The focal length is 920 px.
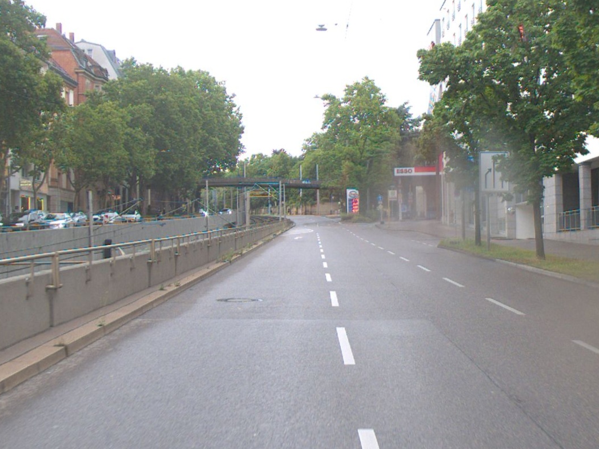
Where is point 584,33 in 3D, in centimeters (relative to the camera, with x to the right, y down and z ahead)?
(590, -377, 1871)

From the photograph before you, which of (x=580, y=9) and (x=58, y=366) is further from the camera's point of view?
(x=580, y=9)

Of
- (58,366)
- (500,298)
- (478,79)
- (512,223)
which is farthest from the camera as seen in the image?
(512,223)

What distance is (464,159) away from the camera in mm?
41810

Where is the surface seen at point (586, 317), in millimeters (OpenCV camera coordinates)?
(4470, 1391, 14104)

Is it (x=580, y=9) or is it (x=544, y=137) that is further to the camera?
(x=544, y=137)

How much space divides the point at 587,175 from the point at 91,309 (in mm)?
33600

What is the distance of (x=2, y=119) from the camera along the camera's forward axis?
215ft

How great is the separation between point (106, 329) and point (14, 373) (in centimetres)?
343

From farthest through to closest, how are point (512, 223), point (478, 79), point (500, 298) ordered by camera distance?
point (512, 223) > point (478, 79) > point (500, 298)

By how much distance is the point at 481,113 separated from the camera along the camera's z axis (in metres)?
32.9

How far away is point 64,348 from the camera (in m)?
9.97

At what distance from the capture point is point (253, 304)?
53.5 ft

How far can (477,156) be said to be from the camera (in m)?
41.3

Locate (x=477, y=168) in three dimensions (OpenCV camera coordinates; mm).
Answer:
(7873, -2352, 40426)

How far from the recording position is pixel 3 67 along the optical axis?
2466 inches

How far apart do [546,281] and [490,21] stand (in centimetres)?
981

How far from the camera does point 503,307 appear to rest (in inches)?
618

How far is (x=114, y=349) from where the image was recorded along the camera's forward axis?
1077 cm

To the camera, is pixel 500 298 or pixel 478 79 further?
pixel 478 79

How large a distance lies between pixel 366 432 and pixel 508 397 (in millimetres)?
1885

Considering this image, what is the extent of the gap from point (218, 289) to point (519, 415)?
12905 millimetres

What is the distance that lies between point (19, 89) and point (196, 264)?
144ft
